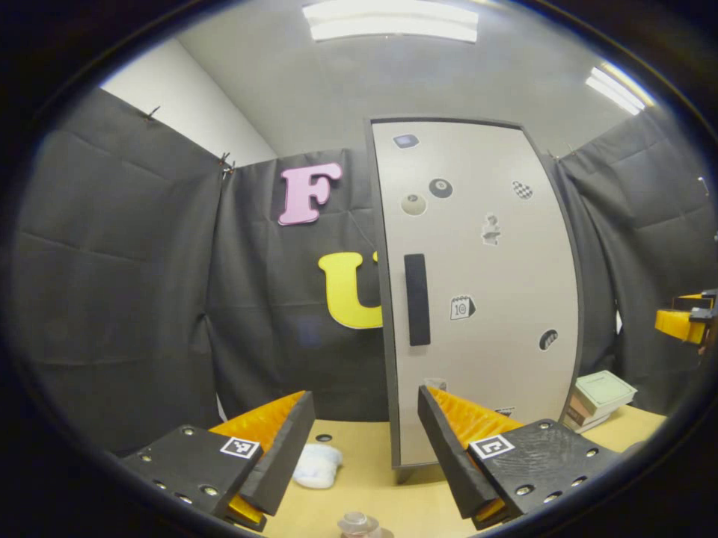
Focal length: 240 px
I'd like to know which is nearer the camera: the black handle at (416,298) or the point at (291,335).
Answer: the black handle at (416,298)
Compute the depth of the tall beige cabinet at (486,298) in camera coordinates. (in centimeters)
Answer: 36.9 centimeters
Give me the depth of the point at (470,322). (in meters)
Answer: 0.365 meters
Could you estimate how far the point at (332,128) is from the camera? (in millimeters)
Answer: 2111 millimeters
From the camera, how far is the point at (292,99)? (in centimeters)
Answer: 160.5 centimeters
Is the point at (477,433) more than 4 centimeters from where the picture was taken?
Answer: yes
